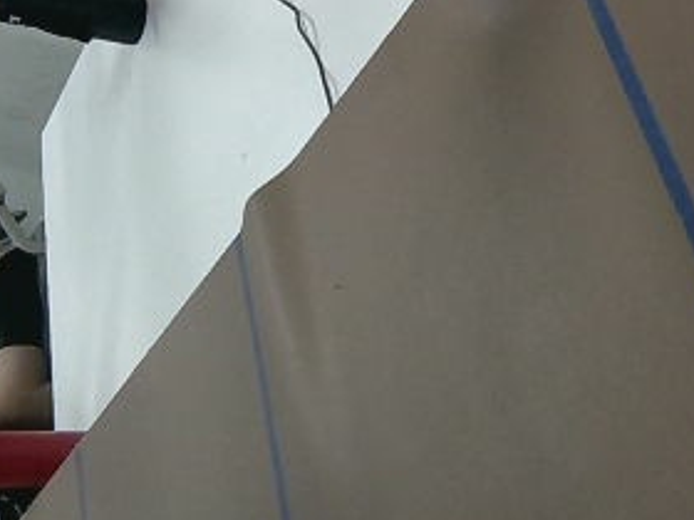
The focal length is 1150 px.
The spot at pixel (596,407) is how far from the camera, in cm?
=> 52.7 centimetres
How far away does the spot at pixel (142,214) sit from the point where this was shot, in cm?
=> 137.8 centimetres
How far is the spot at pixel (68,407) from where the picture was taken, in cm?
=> 154.4 centimetres
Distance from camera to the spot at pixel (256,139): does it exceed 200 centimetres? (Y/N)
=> N
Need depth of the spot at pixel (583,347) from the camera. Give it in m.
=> 0.536 metres
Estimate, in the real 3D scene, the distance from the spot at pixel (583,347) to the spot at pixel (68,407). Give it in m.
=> 1.125 metres
